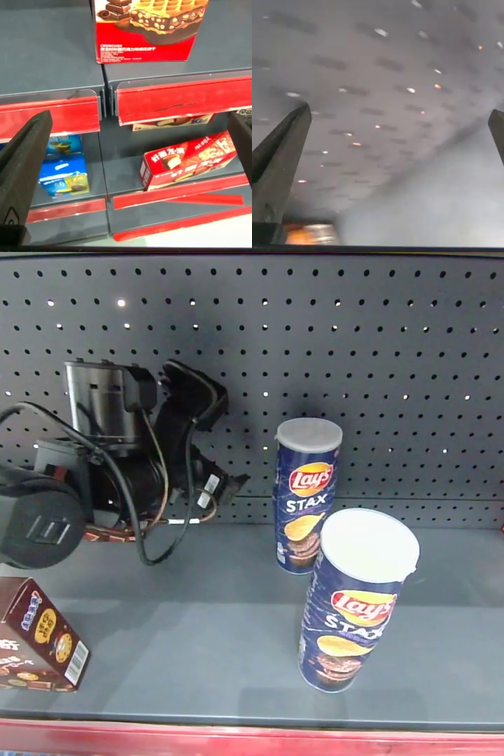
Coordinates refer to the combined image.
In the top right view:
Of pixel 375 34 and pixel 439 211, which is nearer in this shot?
pixel 375 34

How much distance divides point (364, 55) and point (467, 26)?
63 millimetres

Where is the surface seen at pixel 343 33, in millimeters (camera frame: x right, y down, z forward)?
(-15, -40, 99)

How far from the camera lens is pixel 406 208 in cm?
23.2

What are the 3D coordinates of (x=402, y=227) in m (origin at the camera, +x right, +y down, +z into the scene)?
(0.025, 0.101, 0.225)

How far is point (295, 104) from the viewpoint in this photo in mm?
117

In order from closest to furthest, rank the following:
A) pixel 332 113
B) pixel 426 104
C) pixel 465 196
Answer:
pixel 332 113
pixel 426 104
pixel 465 196

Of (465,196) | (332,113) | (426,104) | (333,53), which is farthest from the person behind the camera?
(465,196)

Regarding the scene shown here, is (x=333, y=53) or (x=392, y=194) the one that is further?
(x=392, y=194)

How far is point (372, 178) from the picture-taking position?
21.9cm

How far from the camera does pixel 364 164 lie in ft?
0.64

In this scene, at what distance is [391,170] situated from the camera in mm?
223

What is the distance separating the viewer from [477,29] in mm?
133

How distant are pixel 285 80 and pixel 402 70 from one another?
63 millimetres

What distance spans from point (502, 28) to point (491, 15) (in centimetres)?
1.8

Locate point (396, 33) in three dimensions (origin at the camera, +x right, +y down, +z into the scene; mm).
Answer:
(9, -45, 111)

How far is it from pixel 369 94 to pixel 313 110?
3.3 centimetres

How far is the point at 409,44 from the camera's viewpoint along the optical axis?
4.69 inches

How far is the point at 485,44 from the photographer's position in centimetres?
14.6

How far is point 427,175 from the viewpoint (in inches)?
9.42

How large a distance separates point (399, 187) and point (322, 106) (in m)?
0.15

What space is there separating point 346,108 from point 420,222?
14.8cm

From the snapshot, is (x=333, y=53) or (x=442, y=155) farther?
(x=442, y=155)
